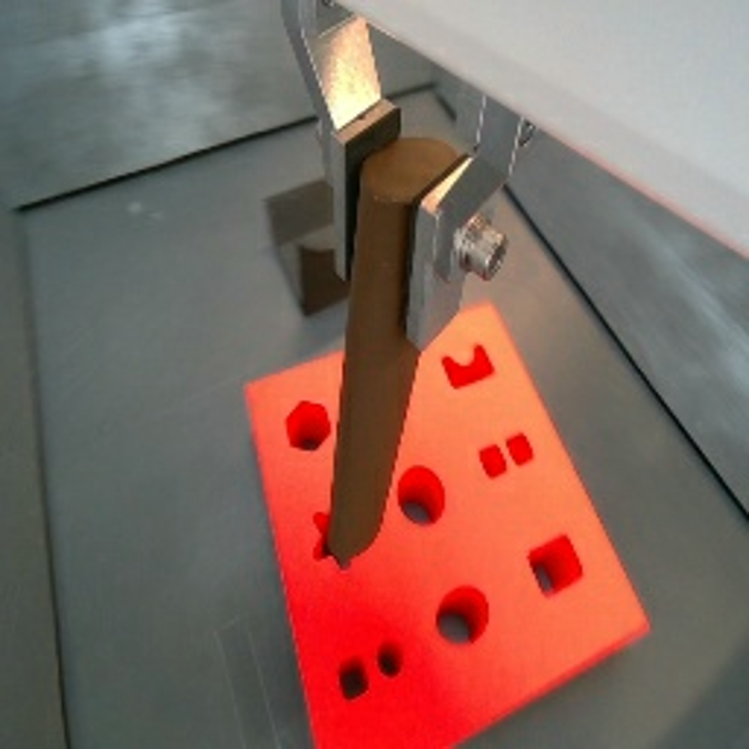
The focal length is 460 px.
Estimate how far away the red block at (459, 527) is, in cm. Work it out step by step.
True size ~ 22.5 cm
Edges: (286, 585), (580, 487)
Size in the image = sqrt((580 - 286)**2 + (585 - 487)**2) = 310 px
Distance = focal length * true size / size in the image = 460 * 22.5 / 310 = 33.4 cm
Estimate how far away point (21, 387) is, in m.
0.396
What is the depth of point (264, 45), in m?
0.553
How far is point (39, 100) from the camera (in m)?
0.479
